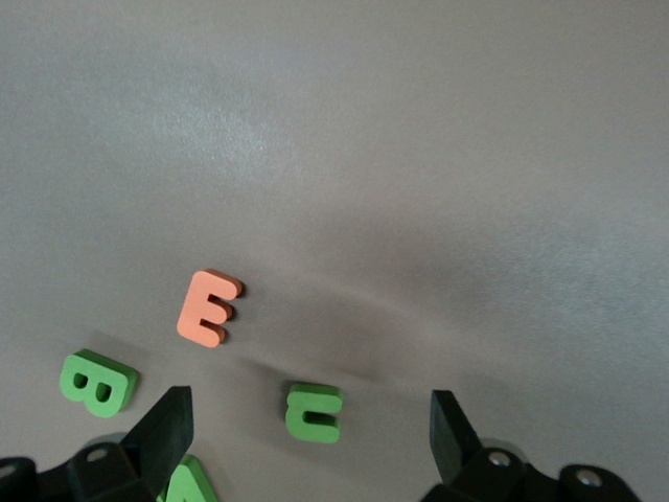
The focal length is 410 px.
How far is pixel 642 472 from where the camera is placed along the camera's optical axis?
0.185m

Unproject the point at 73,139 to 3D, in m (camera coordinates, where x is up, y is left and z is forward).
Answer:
(0.052, 0.119, 0.181)

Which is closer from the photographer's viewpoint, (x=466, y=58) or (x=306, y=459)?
(x=466, y=58)

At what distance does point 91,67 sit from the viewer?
0.176 meters

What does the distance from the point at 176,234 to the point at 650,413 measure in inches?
9.02

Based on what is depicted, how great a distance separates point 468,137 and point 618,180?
65mm

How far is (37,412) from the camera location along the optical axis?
0.659 feet

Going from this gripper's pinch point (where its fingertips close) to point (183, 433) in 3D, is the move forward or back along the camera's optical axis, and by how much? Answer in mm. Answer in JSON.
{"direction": "back", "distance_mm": 21}

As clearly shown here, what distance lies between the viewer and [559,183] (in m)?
0.170

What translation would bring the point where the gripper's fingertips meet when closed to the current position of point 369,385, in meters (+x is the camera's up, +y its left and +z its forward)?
(0.002, -0.025, 0.023)

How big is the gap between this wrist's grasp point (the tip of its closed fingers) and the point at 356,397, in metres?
0.031

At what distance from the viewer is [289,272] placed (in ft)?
0.599

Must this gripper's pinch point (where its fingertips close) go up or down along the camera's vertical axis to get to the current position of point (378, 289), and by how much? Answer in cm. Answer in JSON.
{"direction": "up", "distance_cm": 4.7}

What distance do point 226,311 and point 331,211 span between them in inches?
2.53

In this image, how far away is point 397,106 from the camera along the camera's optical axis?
0.170 meters

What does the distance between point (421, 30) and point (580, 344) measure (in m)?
0.151

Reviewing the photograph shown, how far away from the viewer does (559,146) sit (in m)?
0.168

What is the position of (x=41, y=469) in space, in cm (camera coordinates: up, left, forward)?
(-10.9, 15.1, 20.5)

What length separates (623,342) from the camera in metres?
0.177

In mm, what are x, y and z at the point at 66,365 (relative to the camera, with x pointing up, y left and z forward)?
(-51, 127, 188)

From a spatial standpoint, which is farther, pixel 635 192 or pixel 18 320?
pixel 18 320

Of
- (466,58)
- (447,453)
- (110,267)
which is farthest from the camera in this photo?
(110,267)

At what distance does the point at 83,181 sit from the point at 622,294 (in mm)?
245

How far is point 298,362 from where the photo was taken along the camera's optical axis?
0.617ft

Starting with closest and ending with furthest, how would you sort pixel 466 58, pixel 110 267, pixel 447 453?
1. pixel 447 453
2. pixel 466 58
3. pixel 110 267

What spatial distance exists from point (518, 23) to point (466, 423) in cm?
15.4

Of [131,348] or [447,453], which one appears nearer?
[447,453]
